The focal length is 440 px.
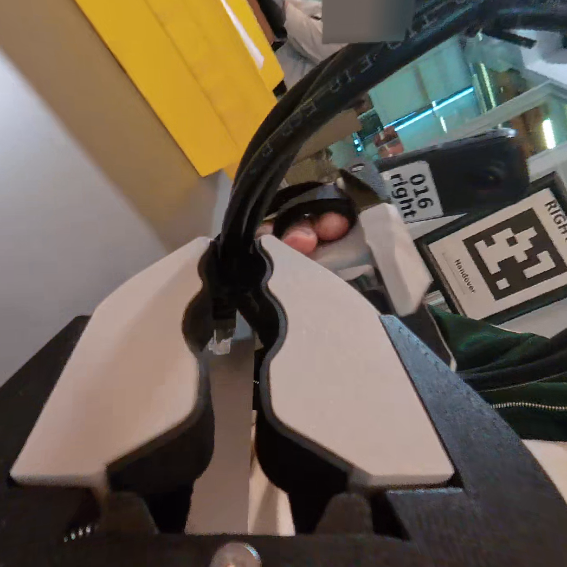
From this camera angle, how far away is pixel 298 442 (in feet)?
0.228

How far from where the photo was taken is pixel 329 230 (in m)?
0.212

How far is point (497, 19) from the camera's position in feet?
0.272

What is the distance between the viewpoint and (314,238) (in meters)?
0.214

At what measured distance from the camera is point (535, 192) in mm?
979

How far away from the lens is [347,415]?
0.075 meters
